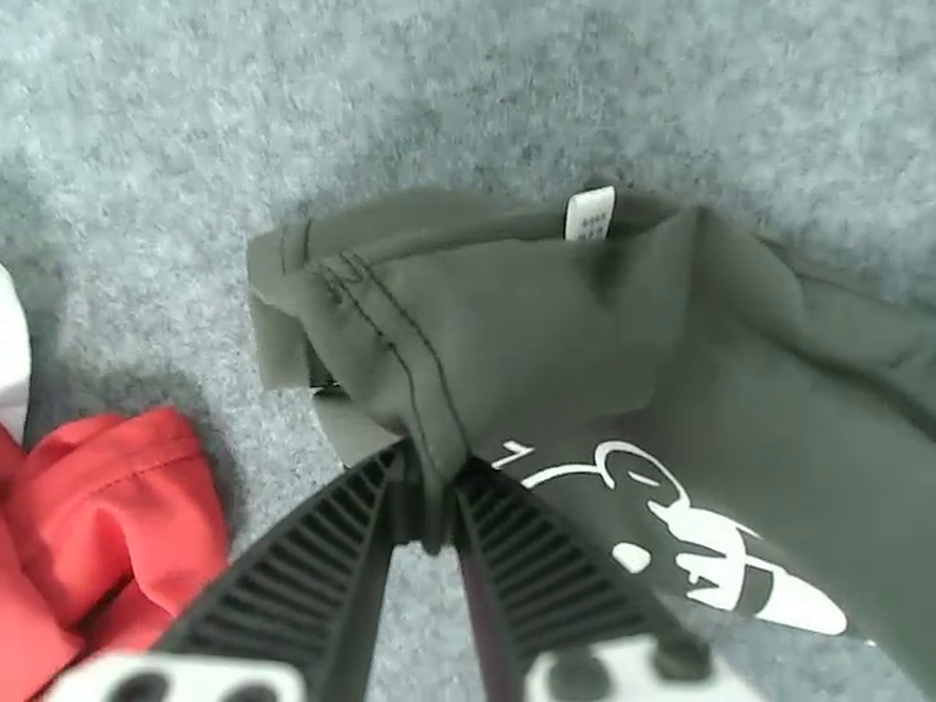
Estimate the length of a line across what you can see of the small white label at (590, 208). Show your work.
Physical span ≈ 1.2 cm
Edges: (590, 192), (590, 239)
Span in the image = 239 - 192 = 47 px
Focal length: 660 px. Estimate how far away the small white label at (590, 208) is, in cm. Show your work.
Depth = focal length * physical span / span in the image = 660 * 1.2 / 47 = 16.9 cm
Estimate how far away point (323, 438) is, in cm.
21.5
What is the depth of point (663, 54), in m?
0.20
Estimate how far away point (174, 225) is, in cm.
20.6
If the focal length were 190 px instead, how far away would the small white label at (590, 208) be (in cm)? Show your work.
Depth = focal length * physical span / span in the image = 190 * 1.2 / 47 = 4.9 cm
